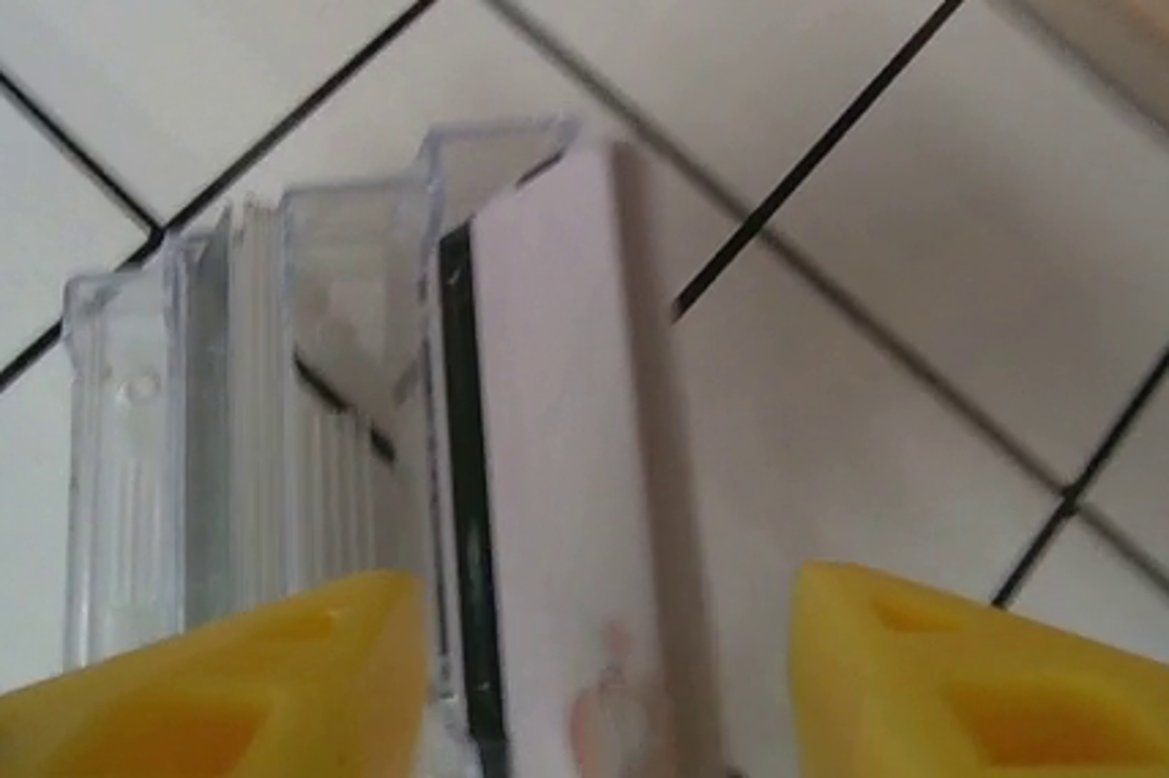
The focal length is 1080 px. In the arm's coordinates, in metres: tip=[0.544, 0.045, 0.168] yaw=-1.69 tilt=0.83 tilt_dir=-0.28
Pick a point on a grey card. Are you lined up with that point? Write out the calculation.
Grey card: pixel (572, 438)
Going straight down, the gripper lands at: (546, 627)
Offset right in the image ≈ 0.002 m
Offset up in the image ≈ 0.023 m
Image right, in the arm's axes = (cos(yaw), sin(yaw)) = (cos(-1.69), sin(-1.69)) = (-0.119, -0.993)
Image up, in the arm's axes = (-sin(yaw), cos(yaw)) = (0.993, -0.119)
Move = offset right × image right + offset up × image up = 0.002 × (-0.119, -0.993) + 0.023 × (0.993, -0.119) = (0.023, -0.005) m
New position = tip + move = (0.544, 0.045) + (0.023, -0.005) = (0.567, 0.040) m
Distance to move = √(0.023² + (-0.005)²) = 0.024 m
Lined up (within 0.02 m)? 0.024 ≥ 0.02, so no
